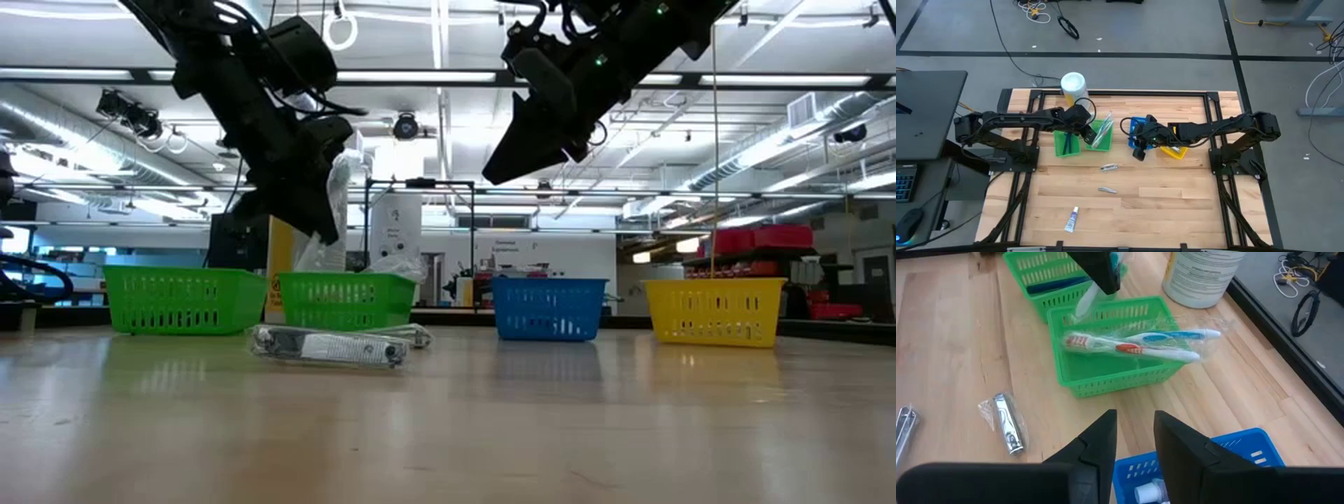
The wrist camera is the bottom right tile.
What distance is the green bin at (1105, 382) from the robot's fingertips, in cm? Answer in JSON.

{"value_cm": 13.8}

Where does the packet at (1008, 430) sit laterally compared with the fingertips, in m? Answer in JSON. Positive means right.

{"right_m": -0.129}

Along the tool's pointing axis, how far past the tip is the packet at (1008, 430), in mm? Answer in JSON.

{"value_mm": 113}

